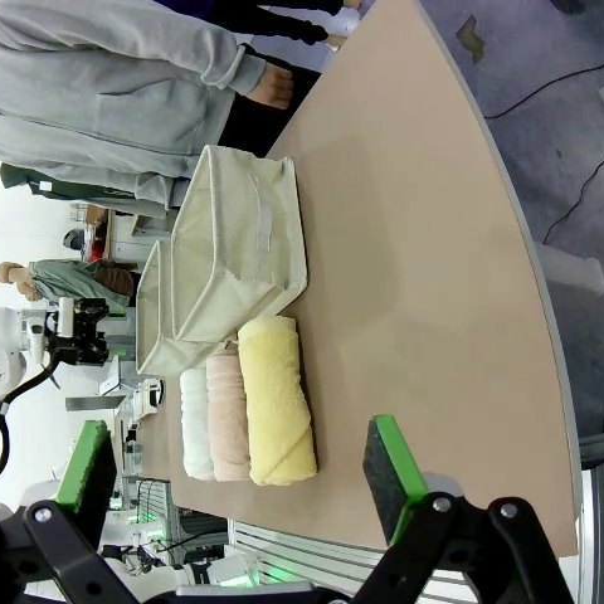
Q: Does the yellow towel seen at (278, 415) measure wider than 1 inch? Format: JSON
A: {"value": true}
Q: So if the yellow towel seen at (278, 415) were to go to where the pale peach towel seen at (225, 383) is, what's that move in the camera's left/right, up/down and forward/back? Give it in inches. Count right and down and forward as positive. Format: JSON
A: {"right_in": -2.8, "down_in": -0.5, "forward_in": 7.1}
